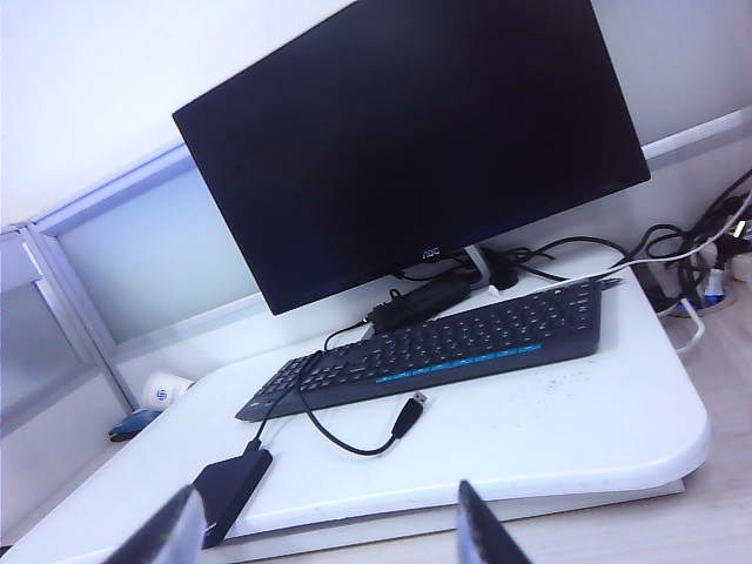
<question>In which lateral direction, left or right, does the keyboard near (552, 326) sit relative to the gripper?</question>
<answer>right</answer>
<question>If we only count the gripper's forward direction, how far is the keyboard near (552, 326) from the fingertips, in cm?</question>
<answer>35.2 cm</answer>
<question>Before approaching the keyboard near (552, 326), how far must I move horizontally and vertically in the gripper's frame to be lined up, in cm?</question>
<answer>right by 16.3 cm, then down by 22.1 cm</answer>
